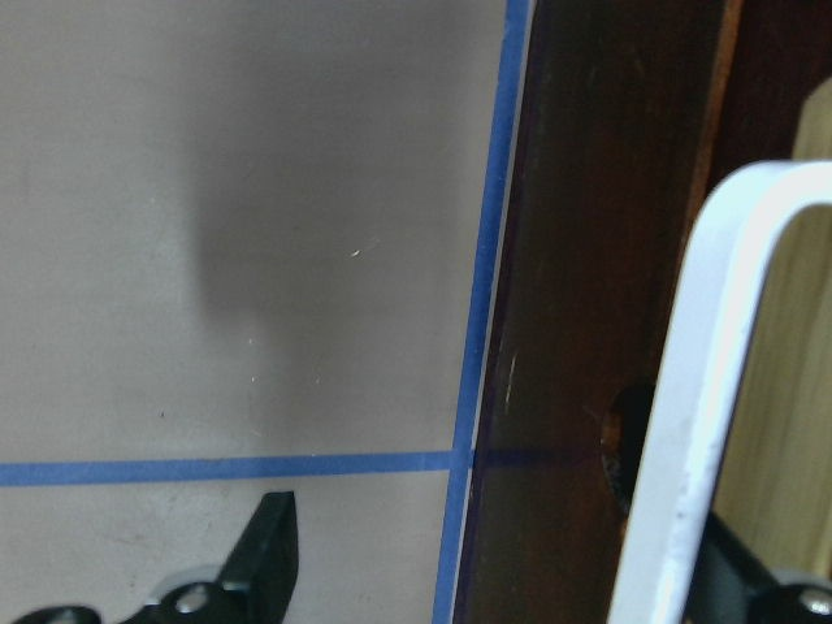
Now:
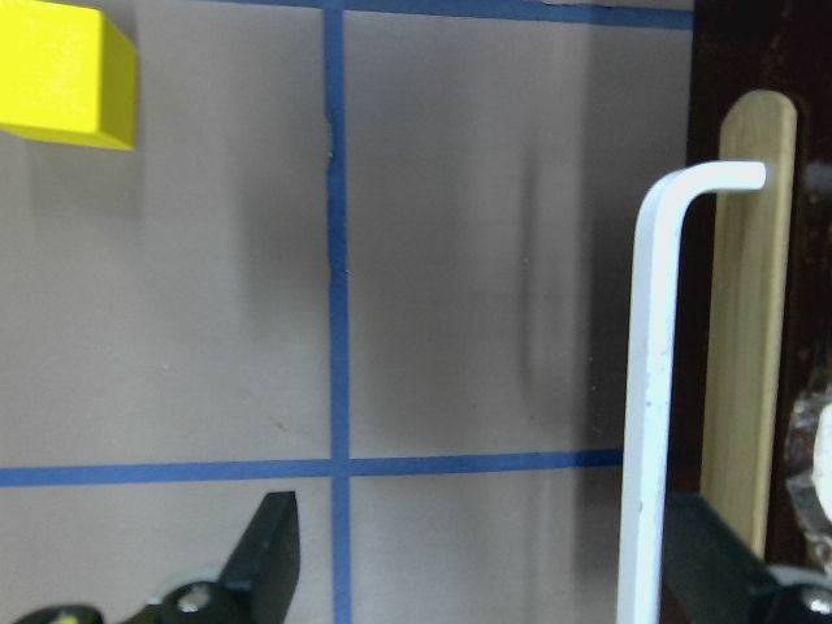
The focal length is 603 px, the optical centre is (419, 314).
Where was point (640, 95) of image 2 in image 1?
out of view
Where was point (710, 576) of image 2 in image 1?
on the gripper
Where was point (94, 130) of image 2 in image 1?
out of view
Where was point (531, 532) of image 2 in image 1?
[158, 562]
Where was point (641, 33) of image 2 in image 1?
out of view
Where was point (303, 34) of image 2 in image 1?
out of view
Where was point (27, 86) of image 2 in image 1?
out of view
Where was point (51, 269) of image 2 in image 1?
out of view
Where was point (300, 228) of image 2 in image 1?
out of view
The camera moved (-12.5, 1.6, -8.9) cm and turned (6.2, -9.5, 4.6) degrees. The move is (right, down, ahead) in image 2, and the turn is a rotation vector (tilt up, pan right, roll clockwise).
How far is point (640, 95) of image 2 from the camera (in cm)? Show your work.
Match in image 1: out of view, so can't triangulate
Estimated depth ≈ 33.3 cm
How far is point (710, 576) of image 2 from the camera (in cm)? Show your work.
Match in image 1: it moves with the camera, so can't triangulate
Estimated depth ≈ 12.2 cm
